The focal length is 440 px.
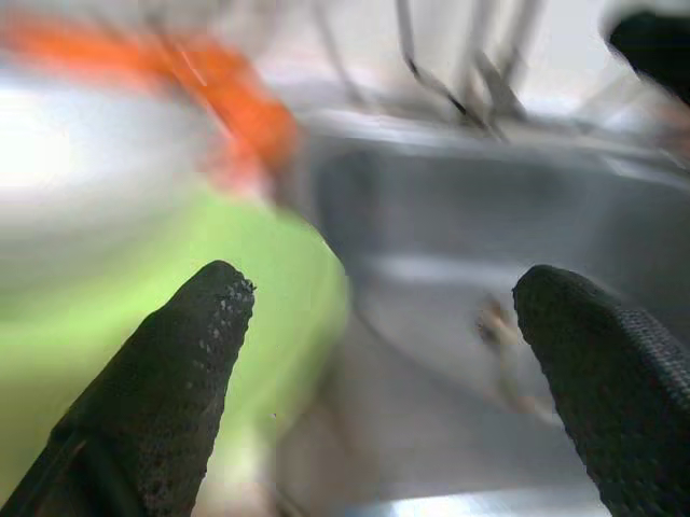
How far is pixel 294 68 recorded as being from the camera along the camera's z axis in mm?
490

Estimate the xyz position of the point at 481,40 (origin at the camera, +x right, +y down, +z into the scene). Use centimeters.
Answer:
(15.6, -25.9, 50.5)

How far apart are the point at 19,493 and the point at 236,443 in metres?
0.096

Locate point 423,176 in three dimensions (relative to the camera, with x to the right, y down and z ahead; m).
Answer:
(0.082, -0.093, 0.480)

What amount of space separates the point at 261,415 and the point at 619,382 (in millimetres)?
113

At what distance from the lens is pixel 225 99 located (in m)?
0.374

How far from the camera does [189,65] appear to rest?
1.249 ft

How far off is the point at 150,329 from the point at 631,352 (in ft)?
0.258

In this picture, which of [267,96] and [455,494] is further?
[267,96]

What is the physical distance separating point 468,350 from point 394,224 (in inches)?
6.35

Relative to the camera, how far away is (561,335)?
85 millimetres

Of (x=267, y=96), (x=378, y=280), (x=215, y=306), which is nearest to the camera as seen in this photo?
(x=215, y=306)

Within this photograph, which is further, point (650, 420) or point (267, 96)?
point (267, 96)

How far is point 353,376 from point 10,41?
35.8 cm

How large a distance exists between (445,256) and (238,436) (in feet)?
1.421

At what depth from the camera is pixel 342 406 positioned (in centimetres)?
15.9

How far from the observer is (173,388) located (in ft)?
0.215

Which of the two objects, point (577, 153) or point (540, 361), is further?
point (577, 153)

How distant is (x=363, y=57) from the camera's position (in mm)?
501

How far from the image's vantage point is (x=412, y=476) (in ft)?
0.462

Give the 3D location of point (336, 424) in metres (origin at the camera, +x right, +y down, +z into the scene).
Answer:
(-0.004, 0.058, 0.152)

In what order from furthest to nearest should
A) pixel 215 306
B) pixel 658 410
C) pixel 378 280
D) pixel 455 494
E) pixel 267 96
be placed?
pixel 378 280, pixel 267 96, pixel 455 494, pixel 215 306, pixel 658 410

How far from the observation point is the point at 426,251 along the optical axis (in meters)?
0.532
